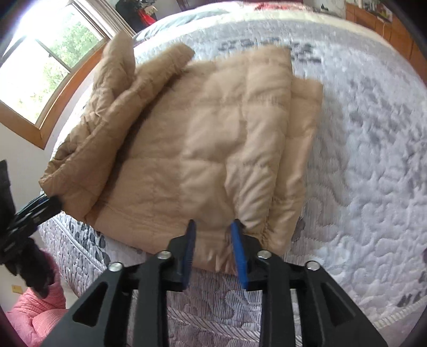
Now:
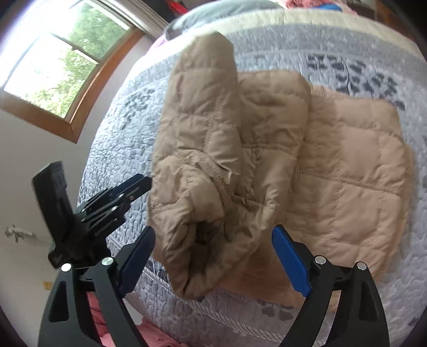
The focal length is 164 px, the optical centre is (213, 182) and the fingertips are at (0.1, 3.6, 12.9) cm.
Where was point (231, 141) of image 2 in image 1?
[105, 97]
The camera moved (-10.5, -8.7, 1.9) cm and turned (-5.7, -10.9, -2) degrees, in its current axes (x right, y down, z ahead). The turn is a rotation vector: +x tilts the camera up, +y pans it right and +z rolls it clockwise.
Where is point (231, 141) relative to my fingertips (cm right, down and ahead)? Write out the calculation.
Same point in image 1: (105, 97)
Lens distortion: too large to triangulate
Depth ≈ 14.2 cm
Right of the camera ≈ 1.6 cm
Down from the camera ≈ -3.7 cm
From the fingertips = (right, down, depth) - fingertips = (1.6, -3.7, 14.2) - (0.1, 3.6, 12.9) = (1.5, -7.3, 1.3) cm
Would closing now pinch that exact spot? no
